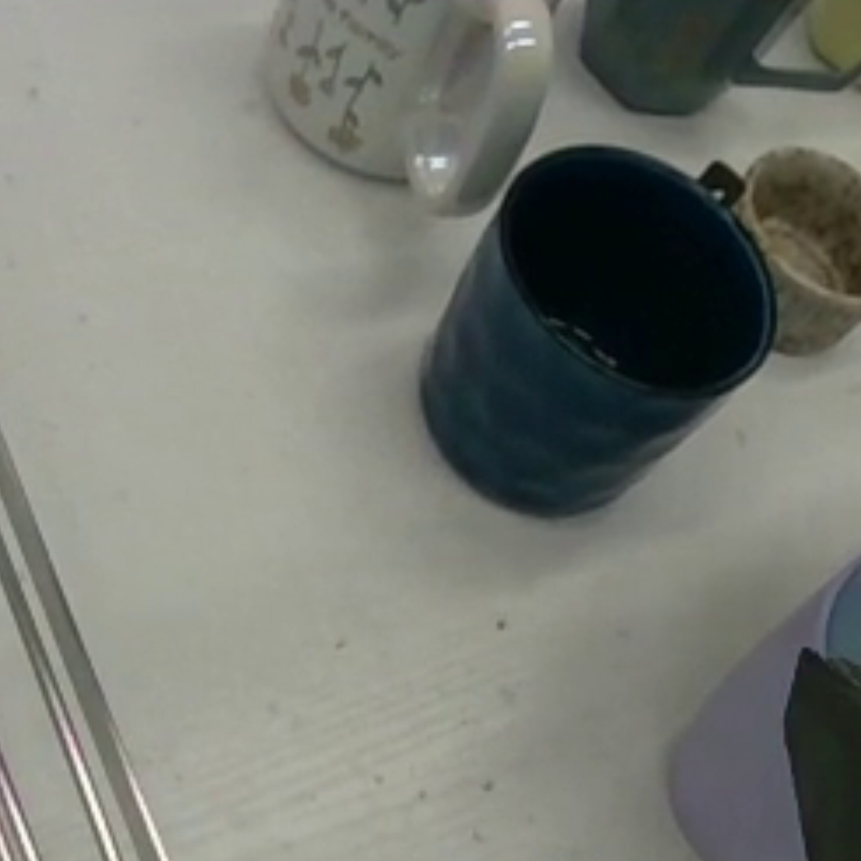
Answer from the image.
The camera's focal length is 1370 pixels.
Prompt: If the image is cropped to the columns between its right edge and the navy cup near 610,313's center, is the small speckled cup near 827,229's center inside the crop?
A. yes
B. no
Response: A. yes

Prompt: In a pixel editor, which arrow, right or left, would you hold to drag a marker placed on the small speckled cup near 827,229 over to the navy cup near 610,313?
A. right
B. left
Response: B. left

